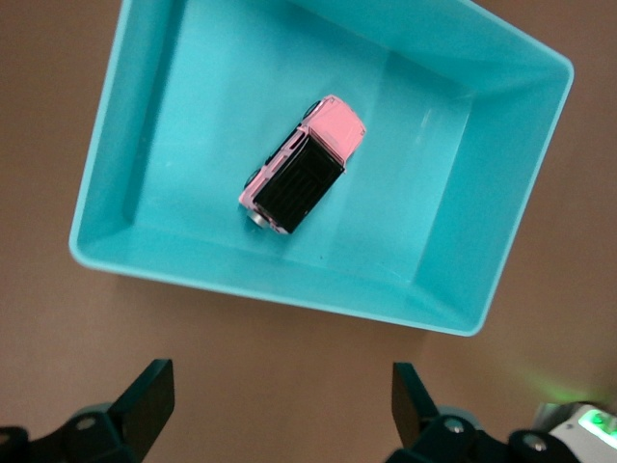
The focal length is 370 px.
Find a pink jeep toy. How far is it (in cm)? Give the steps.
Pixel: (302, 165)
Edges: (256, 223), (352, 111)
Size in the image = sqrt((352 - 256)^2 + (223 - 111)^2) = 148 px
True size: about 12.8 cm
Distance from the camera = focal length * true size / size in the image = 370 * 12.8 / 148 = 32.0 cm
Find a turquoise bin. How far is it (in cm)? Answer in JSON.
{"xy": [117, 144], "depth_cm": 24.1}
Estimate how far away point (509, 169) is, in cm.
34.3
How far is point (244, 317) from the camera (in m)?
0.364
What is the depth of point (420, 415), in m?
0.113
